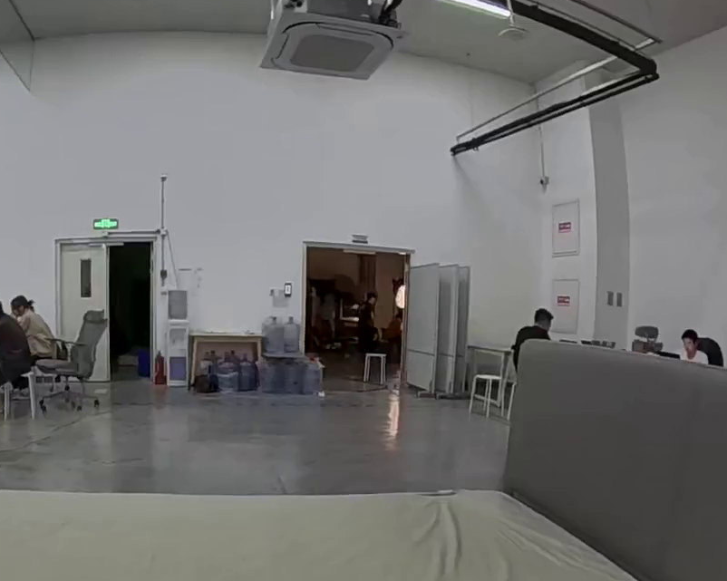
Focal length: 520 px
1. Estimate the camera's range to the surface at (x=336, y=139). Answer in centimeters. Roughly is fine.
About 780 centimeters from the camera.
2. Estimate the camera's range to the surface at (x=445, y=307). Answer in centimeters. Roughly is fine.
About 716 centimeters from the camera.
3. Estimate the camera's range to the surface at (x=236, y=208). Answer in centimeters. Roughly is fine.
About 723 centimeters from the camera.
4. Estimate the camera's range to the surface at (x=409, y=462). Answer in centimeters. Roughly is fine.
About 385 centimeters from the camera.
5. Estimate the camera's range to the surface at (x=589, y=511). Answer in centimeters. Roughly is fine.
About 125 centimeters from the camera.
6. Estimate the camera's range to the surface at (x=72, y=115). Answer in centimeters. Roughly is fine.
About 652 centimeters from the camera.
